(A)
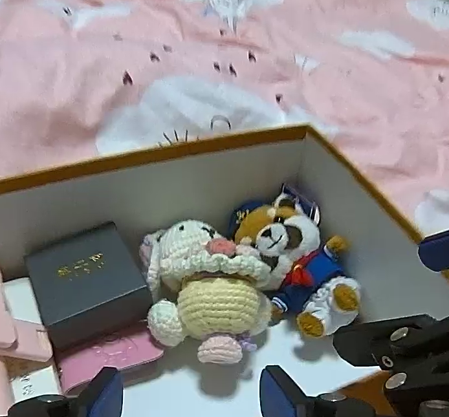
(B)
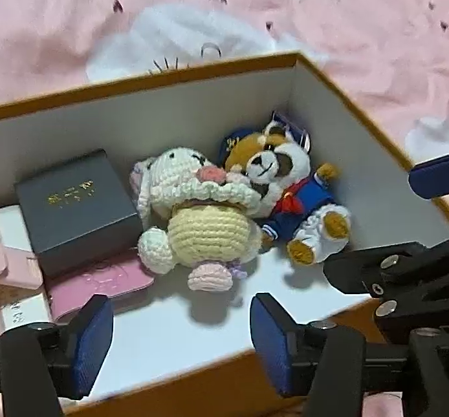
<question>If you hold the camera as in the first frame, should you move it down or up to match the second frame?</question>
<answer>Down</answer>
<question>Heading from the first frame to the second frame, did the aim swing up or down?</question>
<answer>Down</answer>
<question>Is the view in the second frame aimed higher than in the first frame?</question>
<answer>No</answer>
